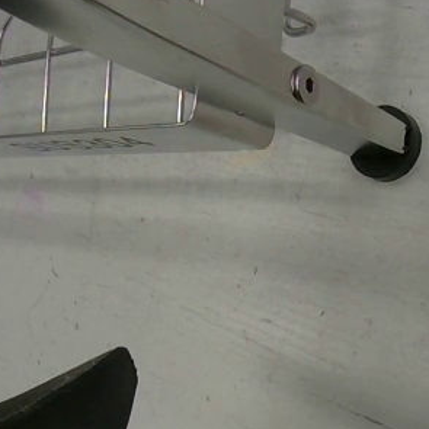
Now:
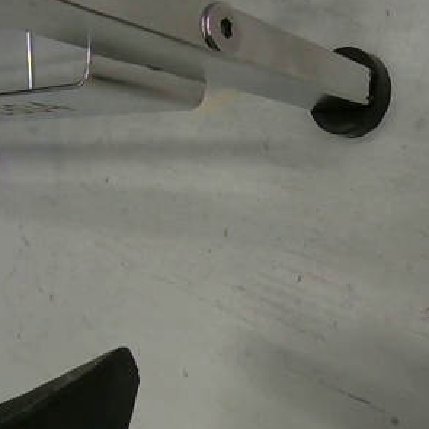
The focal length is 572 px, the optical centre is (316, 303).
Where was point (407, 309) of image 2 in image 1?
[421, 340]
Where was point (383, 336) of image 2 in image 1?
[397, 365]
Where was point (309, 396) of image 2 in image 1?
[326, 418]
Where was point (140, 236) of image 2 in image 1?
[171, 271]
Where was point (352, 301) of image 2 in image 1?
[371, 333]
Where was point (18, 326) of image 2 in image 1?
[39, 352]
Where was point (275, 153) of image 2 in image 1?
[305, 203]
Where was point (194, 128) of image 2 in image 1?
[230, 178]
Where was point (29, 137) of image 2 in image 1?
[67, 178]
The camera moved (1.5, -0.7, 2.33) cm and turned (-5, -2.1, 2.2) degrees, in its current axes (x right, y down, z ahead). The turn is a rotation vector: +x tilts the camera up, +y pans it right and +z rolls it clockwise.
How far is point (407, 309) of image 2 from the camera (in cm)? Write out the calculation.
In image 1: (421, 340)
Lens distortion: small
Corrected for the turn = (421, 340) rotated by (5, 2.1, -2.2) degrees = (443, 286)
Shift in x = 443 − 407 = 36 px
Pixels from centre = 443 − 316 = 127 px
Depth = (focal length × move right − pixels from centre × move ahead) ÷ shift = (572 × 1.5 − 127 × 2.33) ÷ 36 = (858 − 295.91) ÷ 36 = 562.09 ÷ 36 = 15.6 cm
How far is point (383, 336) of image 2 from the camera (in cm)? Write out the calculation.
In image 1: (397, 365)
Lens distortion: small
Corrected for the turn = (397, 365) rotated by (5, 2.1, -2.2) degrees = (419, 312)
Shift in x = 419 − 383 = 36 px
Pixels from centre = 419 − 316 = 103 px
Depth = (focal length × move right − pixels from centre × move ahead) ÷ shift = (572 × 1.5 − 103 × 2.33) ÷ 36 = (858 − 239.99) ÷ 36 = 618.01 ÷ 36 = 17.2 cm
